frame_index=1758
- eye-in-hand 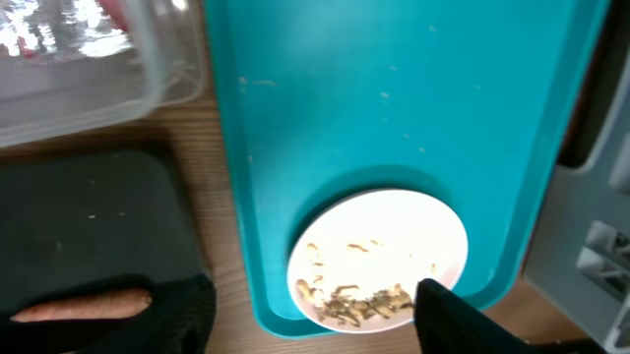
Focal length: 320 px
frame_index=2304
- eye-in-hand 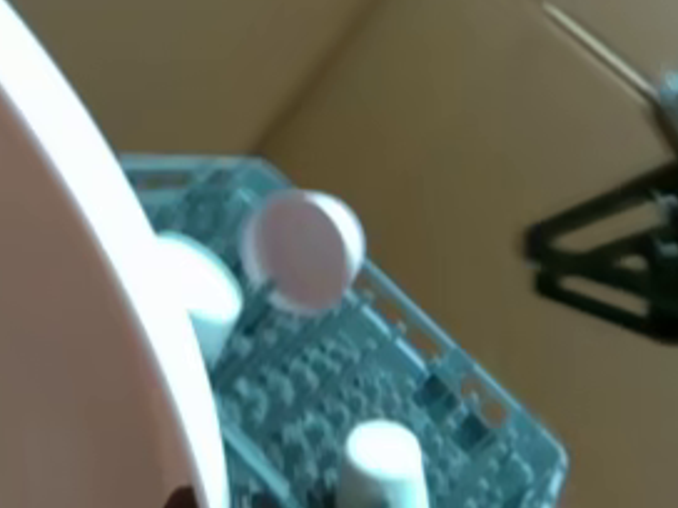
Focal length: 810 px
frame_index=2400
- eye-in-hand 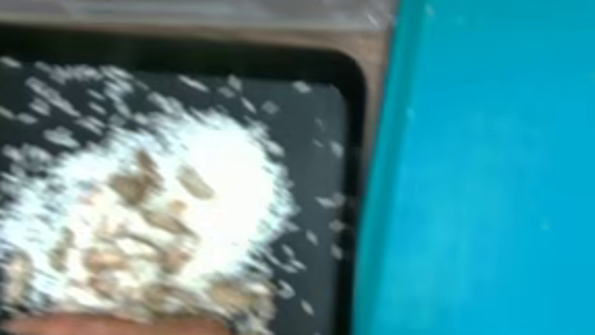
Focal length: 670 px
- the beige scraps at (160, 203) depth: 39.3 centimetres
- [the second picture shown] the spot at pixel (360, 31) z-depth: 115.8 centimetres
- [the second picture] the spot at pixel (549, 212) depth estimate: 107.6 centimetres
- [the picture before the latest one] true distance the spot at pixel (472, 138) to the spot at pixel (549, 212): 14.0 centimetres
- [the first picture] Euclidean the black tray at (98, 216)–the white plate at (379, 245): 26.6 centimetres
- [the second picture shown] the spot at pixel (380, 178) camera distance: 116.2 centimetres
